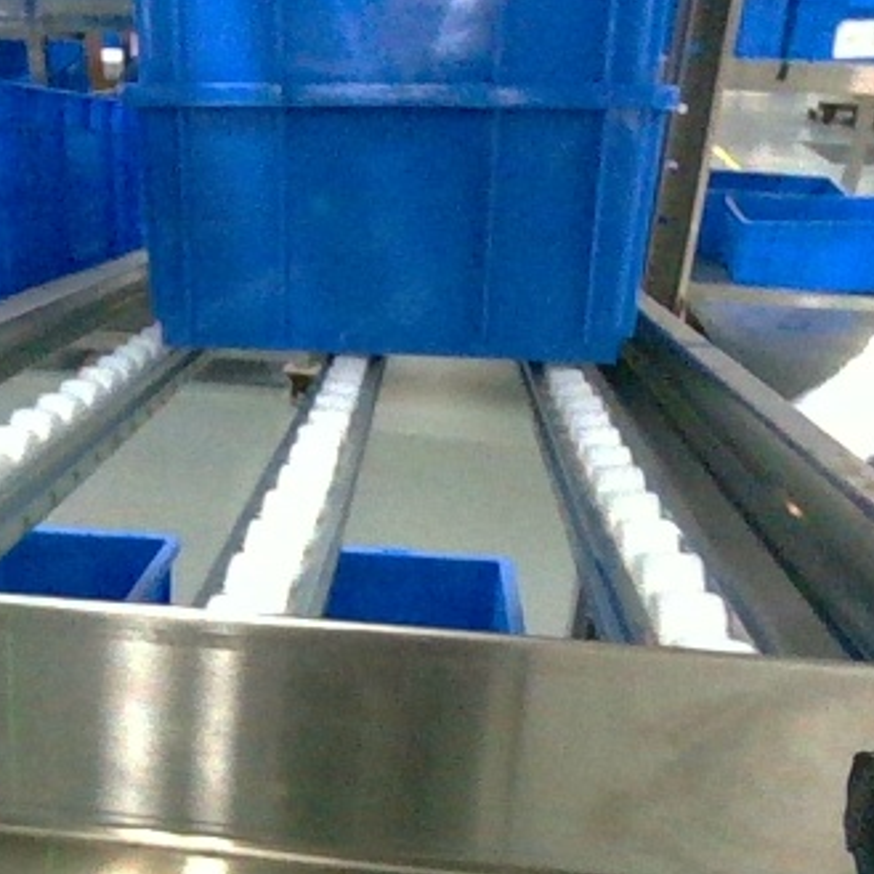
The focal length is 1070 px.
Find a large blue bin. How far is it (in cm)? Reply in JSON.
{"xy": [394, 166], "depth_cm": 67.2}
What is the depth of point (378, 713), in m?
0.274
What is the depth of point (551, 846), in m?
0.281
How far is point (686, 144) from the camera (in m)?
0.913
